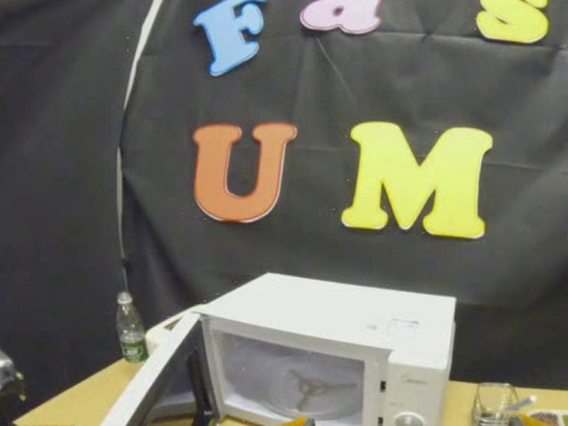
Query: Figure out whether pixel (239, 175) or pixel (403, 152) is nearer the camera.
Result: pixel (403, 152)
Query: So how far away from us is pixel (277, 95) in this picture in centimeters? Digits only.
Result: 107.3
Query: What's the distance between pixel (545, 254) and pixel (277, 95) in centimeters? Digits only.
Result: 86.4
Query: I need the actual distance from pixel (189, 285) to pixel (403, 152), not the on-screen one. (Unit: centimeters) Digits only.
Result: 76.4
